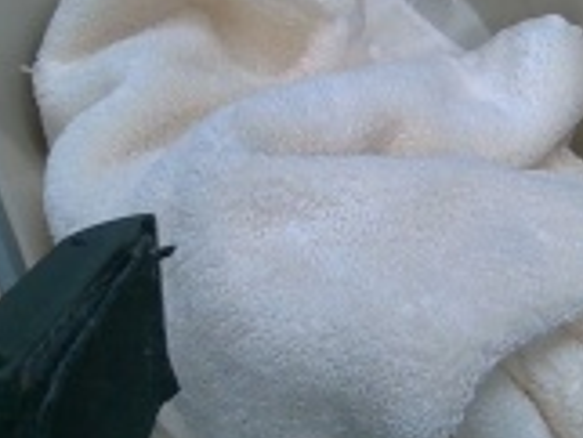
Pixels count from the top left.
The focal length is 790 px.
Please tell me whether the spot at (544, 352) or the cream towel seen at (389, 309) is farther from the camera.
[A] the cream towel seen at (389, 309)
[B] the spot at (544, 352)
[B] the spot at (544, 352)

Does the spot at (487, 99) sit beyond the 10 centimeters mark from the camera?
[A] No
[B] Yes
[B] Yes

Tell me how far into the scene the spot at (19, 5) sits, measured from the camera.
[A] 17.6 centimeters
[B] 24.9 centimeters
[B] 24.9 centimeters

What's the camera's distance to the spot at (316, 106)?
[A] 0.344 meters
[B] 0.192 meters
[B] 0.192 meters

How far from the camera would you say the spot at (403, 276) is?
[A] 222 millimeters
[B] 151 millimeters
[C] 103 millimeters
[B] 151 millimeters

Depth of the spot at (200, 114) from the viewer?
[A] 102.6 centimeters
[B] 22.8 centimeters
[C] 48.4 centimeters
[B] 22.8 centimeters

